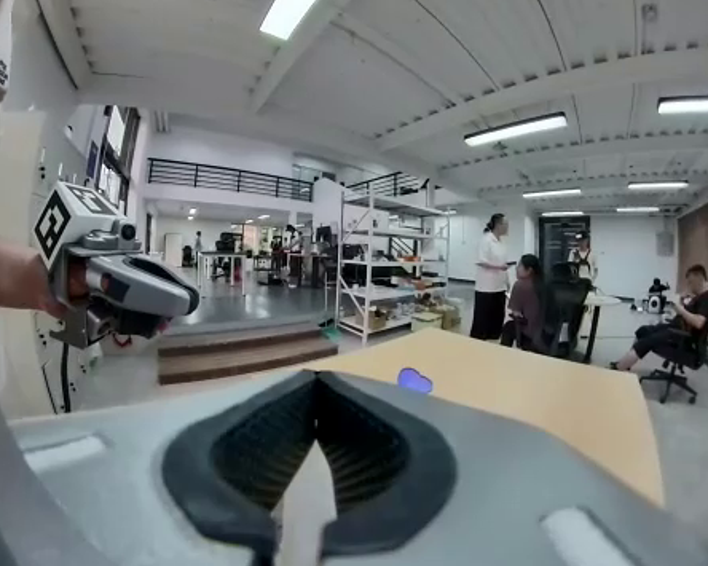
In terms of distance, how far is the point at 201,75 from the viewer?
1.585 meters

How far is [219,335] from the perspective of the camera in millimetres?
2397

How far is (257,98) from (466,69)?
2.182m

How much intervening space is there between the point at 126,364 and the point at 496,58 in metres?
4.510

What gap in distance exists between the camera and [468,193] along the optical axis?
5.356 meters

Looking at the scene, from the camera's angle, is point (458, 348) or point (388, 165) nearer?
point (458, 348)

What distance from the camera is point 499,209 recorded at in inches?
218.24

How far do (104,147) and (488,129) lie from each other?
5.758 metres

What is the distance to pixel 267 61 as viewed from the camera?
156.8cm

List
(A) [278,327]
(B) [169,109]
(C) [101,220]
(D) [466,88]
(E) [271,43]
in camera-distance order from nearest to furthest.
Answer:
(C) [101,220]
(E) [271,43]
(B) [169,109]
(D) [466,88]
(A) [278,327]

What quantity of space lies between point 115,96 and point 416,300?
5.263m

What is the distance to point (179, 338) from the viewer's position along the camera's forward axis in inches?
82.87

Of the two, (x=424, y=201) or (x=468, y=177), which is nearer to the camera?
(x=424, y=201)

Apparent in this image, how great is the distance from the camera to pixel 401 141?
3067mm

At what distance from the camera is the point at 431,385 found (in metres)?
0.652

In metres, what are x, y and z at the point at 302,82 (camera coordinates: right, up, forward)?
(-0.483, 2.091, 1.940)

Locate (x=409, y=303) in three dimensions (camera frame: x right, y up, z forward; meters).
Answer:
(0.953, -0.365, 4.185)

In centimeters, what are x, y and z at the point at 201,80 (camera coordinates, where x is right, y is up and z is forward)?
(-155.0, 211.2, 165.3)

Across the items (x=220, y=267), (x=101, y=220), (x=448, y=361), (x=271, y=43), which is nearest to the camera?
(x=101, y=220)

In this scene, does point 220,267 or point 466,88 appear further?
point 220,267

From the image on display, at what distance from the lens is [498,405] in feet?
2.121

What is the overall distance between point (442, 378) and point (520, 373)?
319mm

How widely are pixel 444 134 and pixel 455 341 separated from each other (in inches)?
129.11
